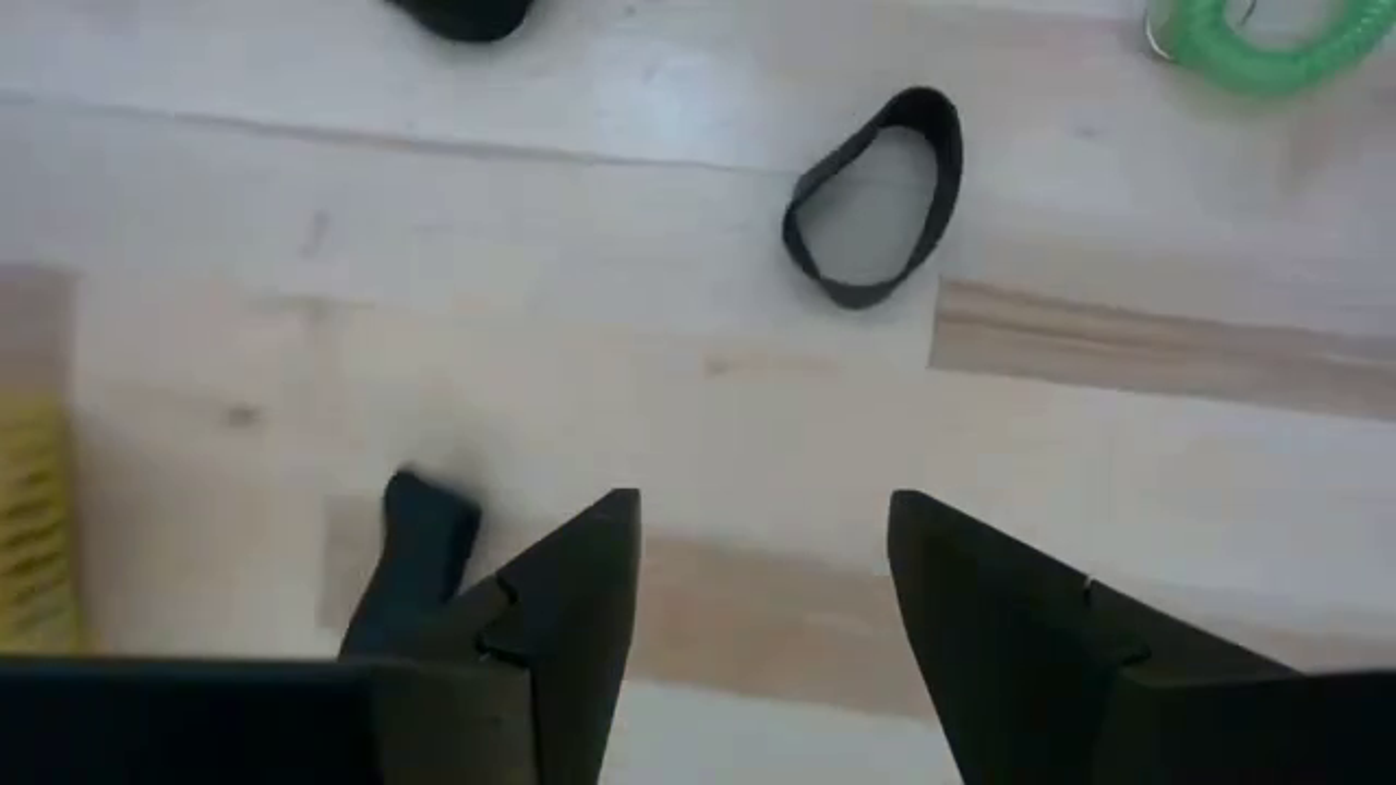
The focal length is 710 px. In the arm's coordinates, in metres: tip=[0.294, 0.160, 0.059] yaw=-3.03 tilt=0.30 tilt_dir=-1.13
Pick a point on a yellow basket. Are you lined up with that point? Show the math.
Yellow basket: pixel (40, 620)
Going straight down, the gripper lands at: (769, 446)
Offset right in the image ≈ -0.186 m
Offset up in the image ≈ -0.047 m
Image right, in the arm's axes = (cos(yaw), sin(yaw)) = (cos(-3.03), sin(-3.03)) = (-0.994, -0.111)
Image up, in the arm's axes = (-sin(yaw), cos(yaw)) = (0.111, -0.994)
Move = offset right · image right + offset up · image up = -0.186 · (-0.994, -0.111) + (-0.047) · (0.111, -0.994) = (0.180, 0.067) m
Goal = tip + move = (0.294, 0.160) + (0.180, 0.067) = (0.474, 0.227) m
Length of the move = √(0.180² + 0.067²) = 0.192 m
Lined up (within 0.02 m)? 0.192 ≥ 0.02, so no
